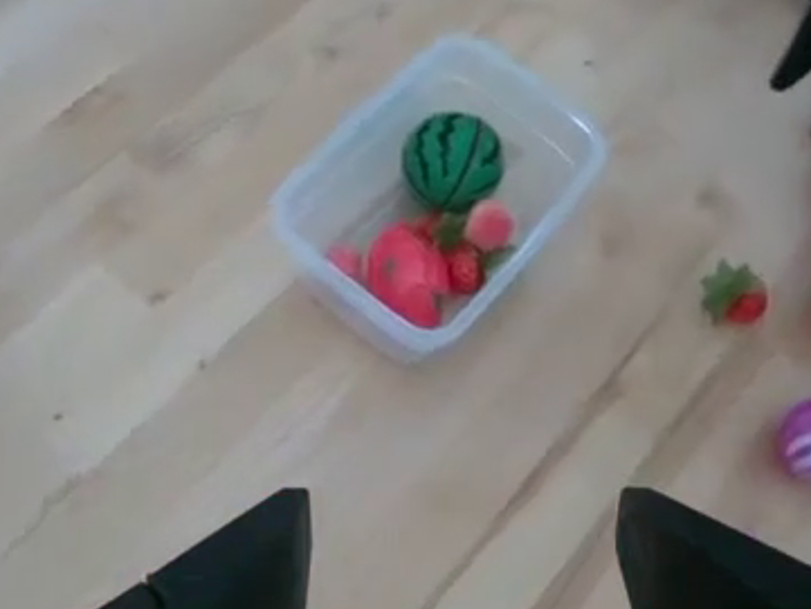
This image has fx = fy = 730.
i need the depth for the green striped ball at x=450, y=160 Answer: Maybe 419 mm.
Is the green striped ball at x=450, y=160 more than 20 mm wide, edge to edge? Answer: yes
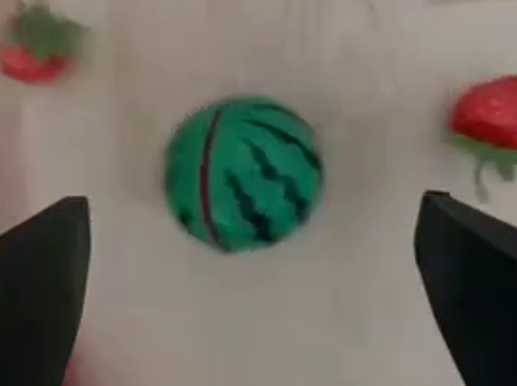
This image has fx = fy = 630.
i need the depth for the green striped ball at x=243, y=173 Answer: Maybe 223 mm.
